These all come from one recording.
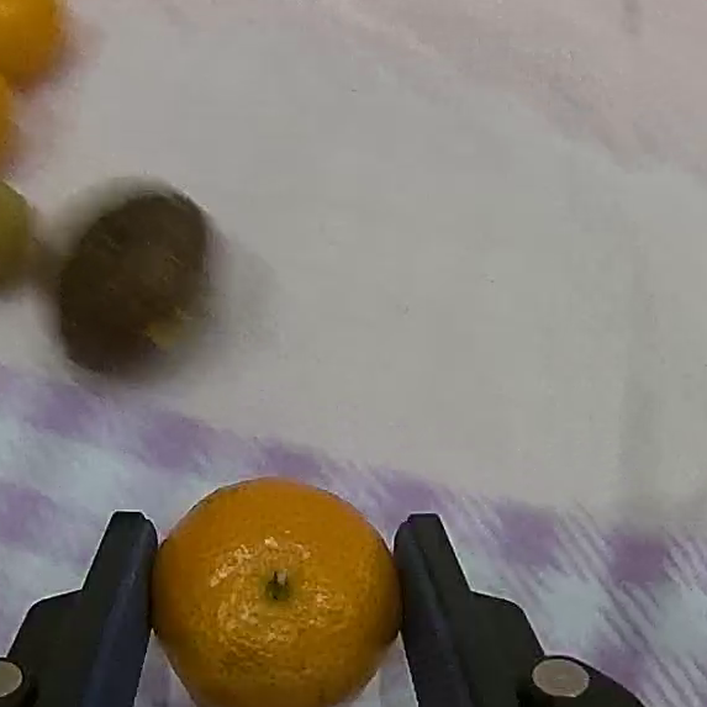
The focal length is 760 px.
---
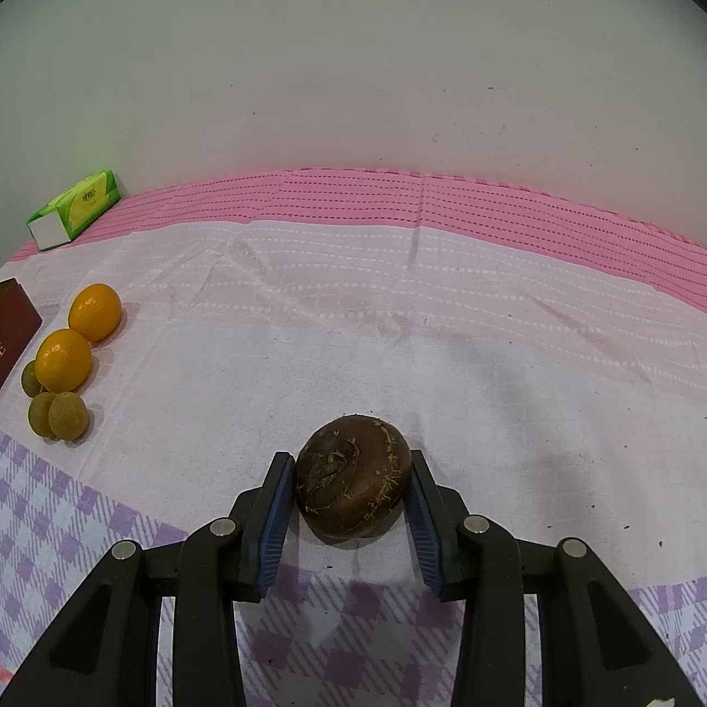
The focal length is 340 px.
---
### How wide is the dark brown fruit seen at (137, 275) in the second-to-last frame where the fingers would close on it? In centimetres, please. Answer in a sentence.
It measures about 4cm.

